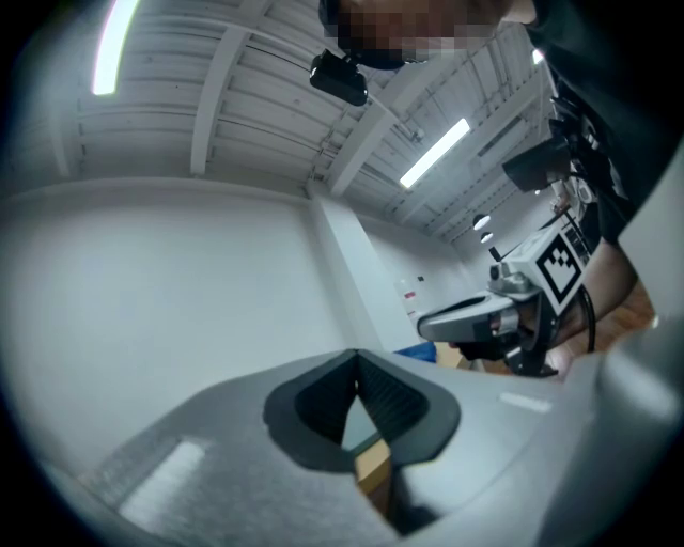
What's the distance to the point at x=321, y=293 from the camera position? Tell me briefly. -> It's 1.41 m away.
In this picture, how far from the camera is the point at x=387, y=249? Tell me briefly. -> Close to 2.58 m.
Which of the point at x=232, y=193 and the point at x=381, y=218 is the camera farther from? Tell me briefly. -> The point at x=381, y=218 is the farther one.
